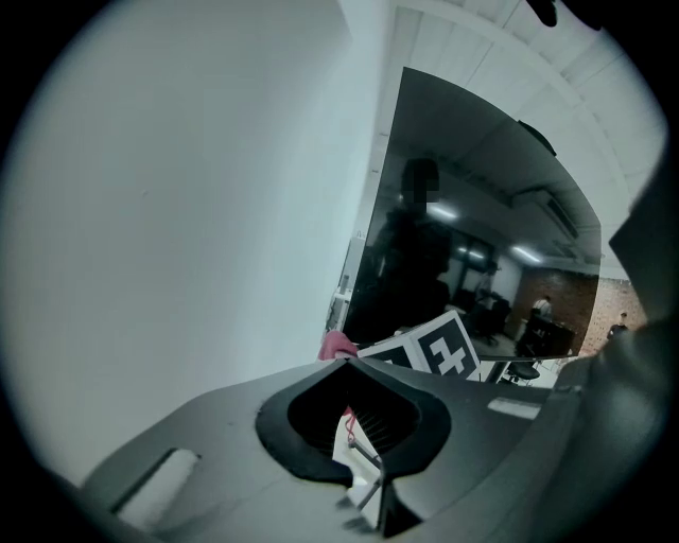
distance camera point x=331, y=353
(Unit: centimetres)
approximately 25.7 cm
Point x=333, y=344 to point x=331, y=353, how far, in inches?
approximately 0.7 in
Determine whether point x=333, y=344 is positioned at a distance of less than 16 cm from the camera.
no
